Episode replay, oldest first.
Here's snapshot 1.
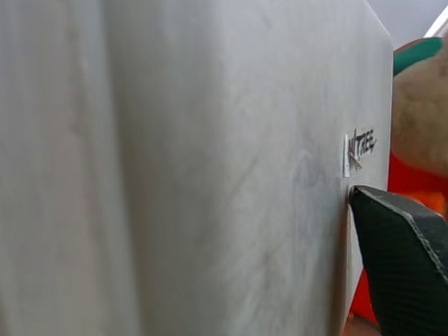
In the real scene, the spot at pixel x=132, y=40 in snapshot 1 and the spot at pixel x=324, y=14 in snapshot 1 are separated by 4.9 centimetres, point to point.
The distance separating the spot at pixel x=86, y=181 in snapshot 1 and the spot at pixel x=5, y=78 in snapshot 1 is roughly 1.4 centimetres.
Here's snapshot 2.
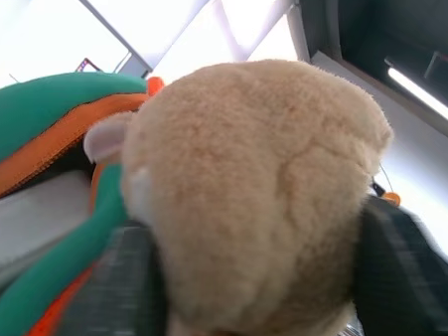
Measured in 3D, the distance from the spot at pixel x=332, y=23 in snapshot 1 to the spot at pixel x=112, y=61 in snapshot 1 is 5.7 centimetres.
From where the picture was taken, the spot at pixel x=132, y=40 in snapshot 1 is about 4.5 centimetres away.
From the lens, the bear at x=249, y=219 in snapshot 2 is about 7.4 centimetres away.
